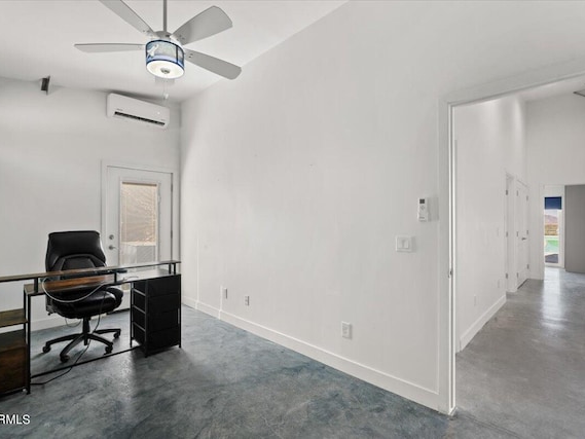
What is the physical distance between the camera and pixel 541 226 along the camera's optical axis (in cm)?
697

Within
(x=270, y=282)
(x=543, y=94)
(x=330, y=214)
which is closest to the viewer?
(x=330, y=214)

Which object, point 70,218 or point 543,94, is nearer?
point 70,218

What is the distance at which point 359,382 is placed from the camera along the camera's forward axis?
2475 mm

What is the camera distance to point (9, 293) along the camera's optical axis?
344cm

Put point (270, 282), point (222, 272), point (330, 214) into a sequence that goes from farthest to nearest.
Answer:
point (222, 272) → point (270, 282) → point (330, 214)

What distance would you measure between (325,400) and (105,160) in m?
3.90

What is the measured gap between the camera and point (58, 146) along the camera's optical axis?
3.77m

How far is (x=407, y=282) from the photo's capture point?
2298 millimetres

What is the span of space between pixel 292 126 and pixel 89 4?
1892 millimetres

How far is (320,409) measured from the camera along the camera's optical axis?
211cm

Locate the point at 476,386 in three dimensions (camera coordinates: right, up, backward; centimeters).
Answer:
(141, -128, -246)

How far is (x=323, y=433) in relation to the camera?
1.88 metres

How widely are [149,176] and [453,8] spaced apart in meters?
4.10

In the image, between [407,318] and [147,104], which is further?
[147,104]

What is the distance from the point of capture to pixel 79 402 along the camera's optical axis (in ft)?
7.05

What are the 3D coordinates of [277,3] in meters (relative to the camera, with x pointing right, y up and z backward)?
(-0.13, 1.76, -2.57)

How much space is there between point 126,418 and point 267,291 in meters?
1.68

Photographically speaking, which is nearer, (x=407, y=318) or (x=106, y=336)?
(x=407, y=318)

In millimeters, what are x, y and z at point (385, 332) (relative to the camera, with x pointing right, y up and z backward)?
(698, -857, -2414)

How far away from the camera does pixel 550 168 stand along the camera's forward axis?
6.75 meters

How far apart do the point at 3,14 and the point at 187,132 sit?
7.70 ft

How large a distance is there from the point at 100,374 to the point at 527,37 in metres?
3.76
